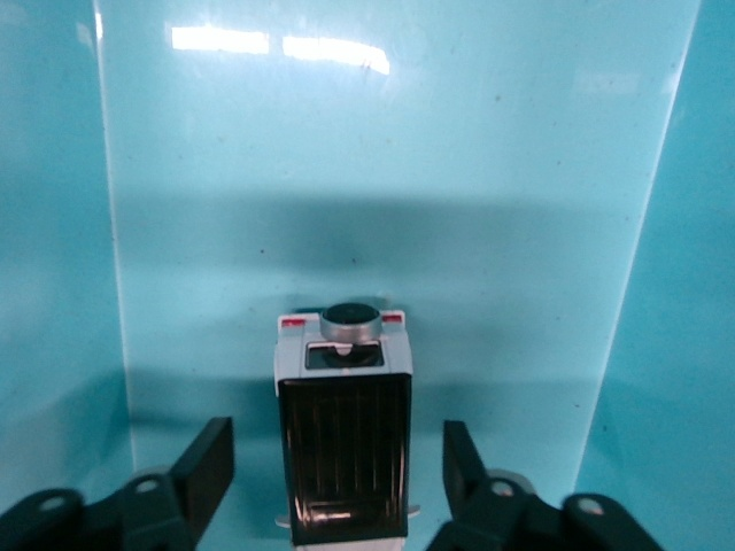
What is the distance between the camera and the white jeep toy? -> That's 15.3 cm.
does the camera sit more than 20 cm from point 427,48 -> no
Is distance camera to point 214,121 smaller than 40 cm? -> yes
